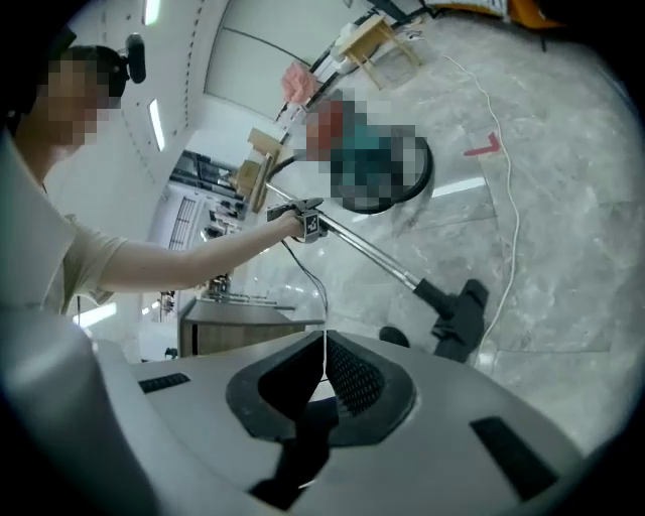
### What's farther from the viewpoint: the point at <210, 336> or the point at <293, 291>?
the point at <293, 291>

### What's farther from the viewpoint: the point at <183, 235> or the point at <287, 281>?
the point at <183, 235>

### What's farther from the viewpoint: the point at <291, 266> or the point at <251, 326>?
the point at <291, 266>

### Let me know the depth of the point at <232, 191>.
roughly 682 cm

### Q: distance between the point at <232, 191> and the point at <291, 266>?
roughly 780 cm

